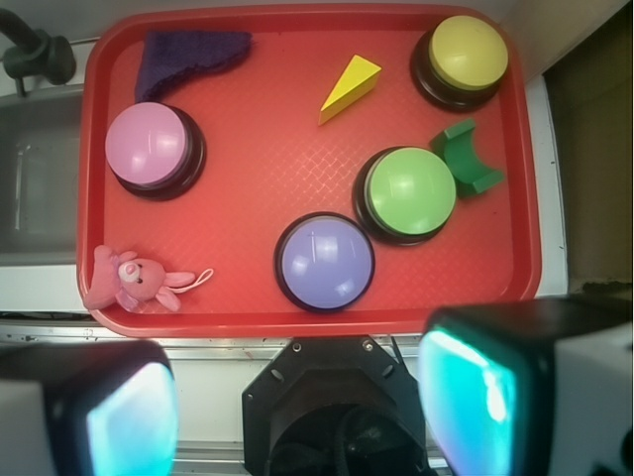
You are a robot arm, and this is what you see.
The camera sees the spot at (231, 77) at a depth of 30.4 centimetres.
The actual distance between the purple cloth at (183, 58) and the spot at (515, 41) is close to 31.9 centimetres.
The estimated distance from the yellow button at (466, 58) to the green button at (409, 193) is 13.2 centimetres.
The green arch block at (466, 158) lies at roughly 28.8 centimetres from the camera.
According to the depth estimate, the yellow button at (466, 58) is 26.9 centimetres from the camera.
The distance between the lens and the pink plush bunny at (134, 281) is 26.0 centimetres.
